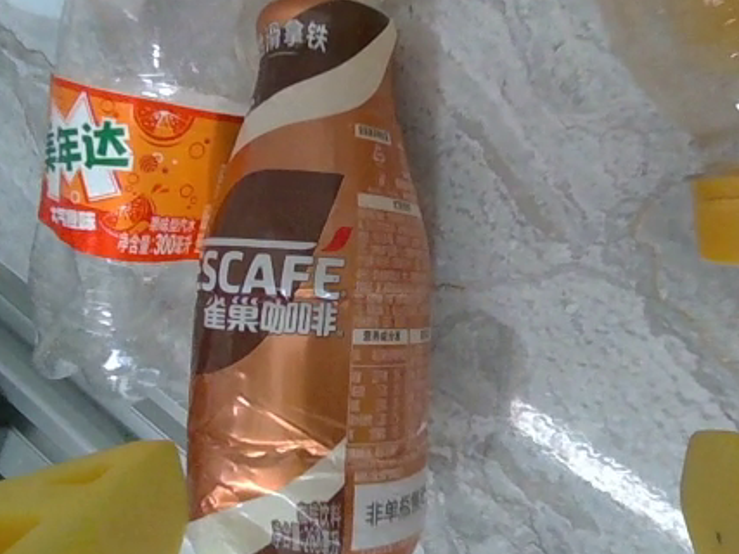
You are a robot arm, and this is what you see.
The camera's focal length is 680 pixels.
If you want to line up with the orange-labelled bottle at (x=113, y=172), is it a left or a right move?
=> The orange-labelled bottle at (x=113, y=172)? left.
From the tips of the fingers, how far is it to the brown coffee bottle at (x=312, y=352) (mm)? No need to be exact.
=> The brown coffee bottle at (x=312, y=352) is 59 mm away.
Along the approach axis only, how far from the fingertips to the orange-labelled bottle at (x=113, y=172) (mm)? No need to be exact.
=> The orange-labelled bottle at (x=113, y=172) is 85 mm ahead.
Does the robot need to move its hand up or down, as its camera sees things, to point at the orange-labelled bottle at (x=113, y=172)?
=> It has to go up to point at the orange-labelled bottle at (x=113, y=172).
